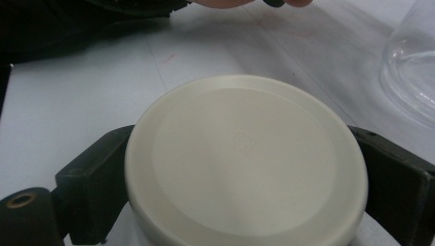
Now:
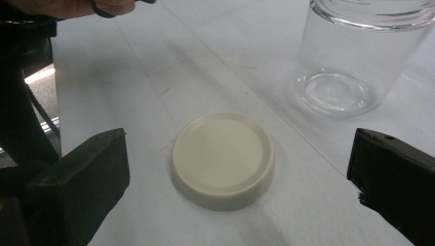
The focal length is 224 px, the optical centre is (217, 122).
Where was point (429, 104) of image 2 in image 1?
out of view
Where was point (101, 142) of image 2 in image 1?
on the gripper
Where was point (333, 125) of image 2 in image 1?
out of view
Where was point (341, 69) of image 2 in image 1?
out of view
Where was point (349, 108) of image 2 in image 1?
out of view
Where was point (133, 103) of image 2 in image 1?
[118, 71]
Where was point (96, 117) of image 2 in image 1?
[61, 88]
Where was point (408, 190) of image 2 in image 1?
on the gripper
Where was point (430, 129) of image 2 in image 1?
out of view
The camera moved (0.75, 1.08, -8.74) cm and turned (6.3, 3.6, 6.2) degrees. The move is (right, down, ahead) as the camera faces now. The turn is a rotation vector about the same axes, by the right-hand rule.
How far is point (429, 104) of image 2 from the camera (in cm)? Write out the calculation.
Same point in image 1: out of view, so can't triangulate
Depth by eye ≈ 21.3 cm
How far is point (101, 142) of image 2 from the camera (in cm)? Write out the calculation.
Same point in image 1: it moves with the camera, so can't triangulate
Depth by eye ≈ 7.4 cm
